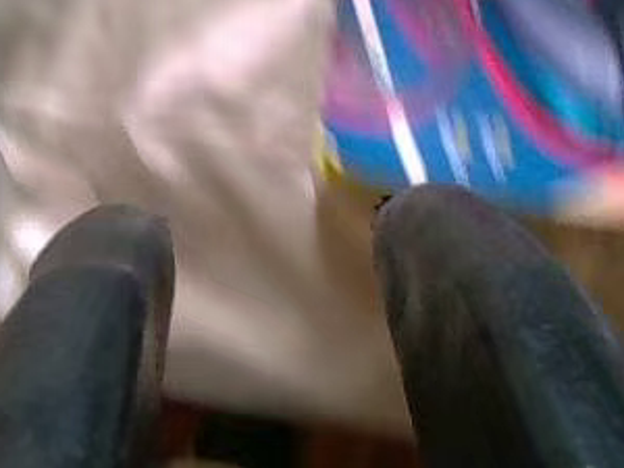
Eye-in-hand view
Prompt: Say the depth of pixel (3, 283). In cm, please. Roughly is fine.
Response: around 26 centimeters

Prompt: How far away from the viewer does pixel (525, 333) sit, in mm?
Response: around 67 millimeters

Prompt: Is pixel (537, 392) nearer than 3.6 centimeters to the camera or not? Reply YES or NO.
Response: NO

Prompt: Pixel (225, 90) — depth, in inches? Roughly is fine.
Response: around 10 inches

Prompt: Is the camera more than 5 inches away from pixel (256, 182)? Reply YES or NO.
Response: YES

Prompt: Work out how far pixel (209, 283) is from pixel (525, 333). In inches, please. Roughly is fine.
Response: around 8 inches

